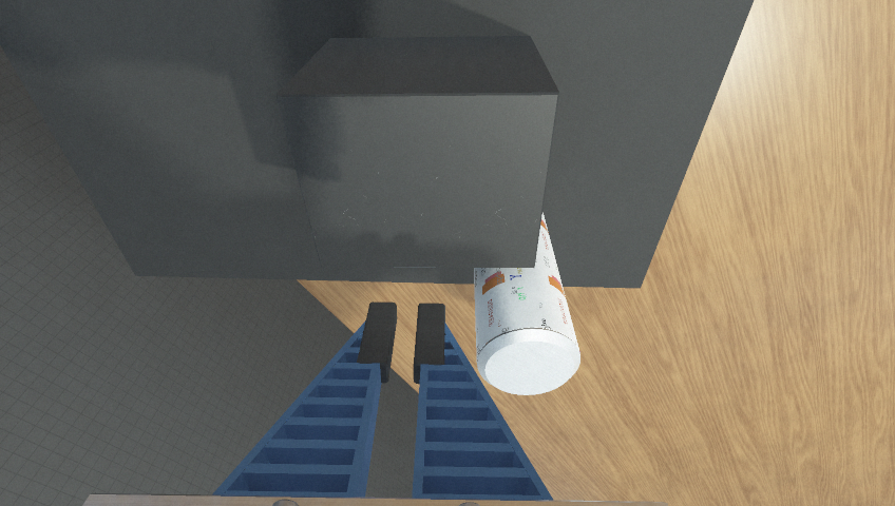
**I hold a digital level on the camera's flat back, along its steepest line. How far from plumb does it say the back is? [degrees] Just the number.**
51

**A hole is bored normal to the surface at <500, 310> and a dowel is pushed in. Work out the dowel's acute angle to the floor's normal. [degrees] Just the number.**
90

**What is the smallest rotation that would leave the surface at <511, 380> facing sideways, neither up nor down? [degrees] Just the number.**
90

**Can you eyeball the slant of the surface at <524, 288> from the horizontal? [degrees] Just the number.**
90

